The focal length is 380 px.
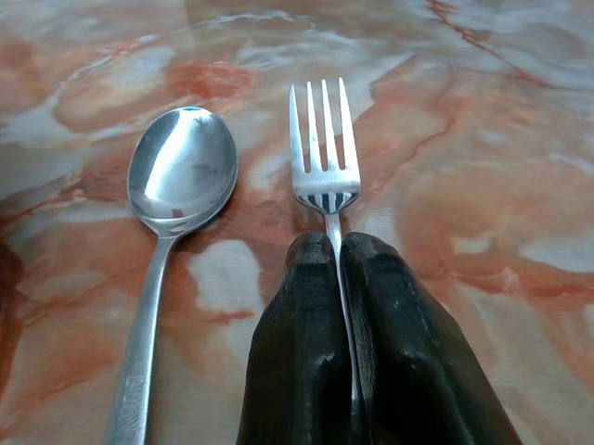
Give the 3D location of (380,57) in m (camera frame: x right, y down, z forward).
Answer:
(0.051, -0.099, 0.229)

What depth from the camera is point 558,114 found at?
0.185 m

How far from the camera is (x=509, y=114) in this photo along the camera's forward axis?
7.25 inches

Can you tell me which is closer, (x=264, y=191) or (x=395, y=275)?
(x=395, y=275)

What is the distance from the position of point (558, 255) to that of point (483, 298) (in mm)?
35

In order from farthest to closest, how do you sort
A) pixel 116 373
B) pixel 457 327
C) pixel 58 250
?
1. pixel 58 250
2. pixel 116 373
3. pixel 457 327

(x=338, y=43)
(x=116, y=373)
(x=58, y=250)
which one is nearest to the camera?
(x=116, y=373)

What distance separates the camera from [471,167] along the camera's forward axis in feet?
0.508

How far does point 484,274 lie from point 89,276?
4.93 inches

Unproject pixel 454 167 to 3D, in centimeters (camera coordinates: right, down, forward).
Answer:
(6.5, -2.1, 15.5)

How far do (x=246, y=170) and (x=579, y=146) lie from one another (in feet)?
0.483

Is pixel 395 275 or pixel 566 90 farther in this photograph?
pixel 566 90

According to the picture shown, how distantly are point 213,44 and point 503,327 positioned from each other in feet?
0.761

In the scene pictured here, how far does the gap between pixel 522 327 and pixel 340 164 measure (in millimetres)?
79

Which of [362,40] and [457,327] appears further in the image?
[362,40]

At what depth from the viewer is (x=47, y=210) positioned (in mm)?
142

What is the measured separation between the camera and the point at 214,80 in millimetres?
212

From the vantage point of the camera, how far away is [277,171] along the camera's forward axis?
15.2 cm

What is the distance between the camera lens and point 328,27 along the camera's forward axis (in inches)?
10.50

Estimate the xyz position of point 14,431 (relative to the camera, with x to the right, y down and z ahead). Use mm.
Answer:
(-67, 50, 90)

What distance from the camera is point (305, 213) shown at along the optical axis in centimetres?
13.6

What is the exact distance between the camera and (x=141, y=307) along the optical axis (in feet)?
0.354

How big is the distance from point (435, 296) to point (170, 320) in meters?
0.078
